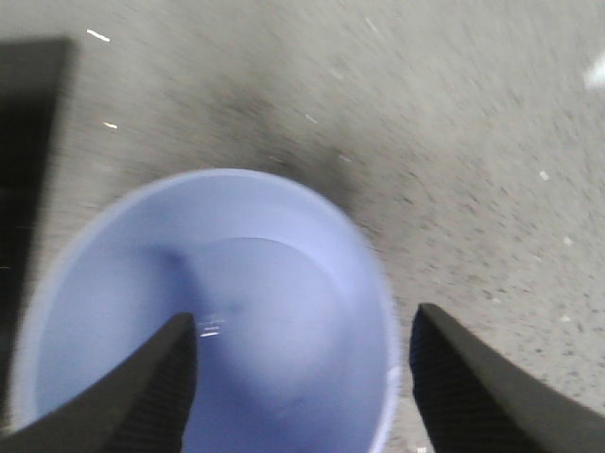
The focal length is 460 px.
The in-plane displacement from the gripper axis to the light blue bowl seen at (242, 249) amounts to 1.3 in left and 1.2 in down.
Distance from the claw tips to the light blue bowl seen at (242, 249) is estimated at 5.0 in.
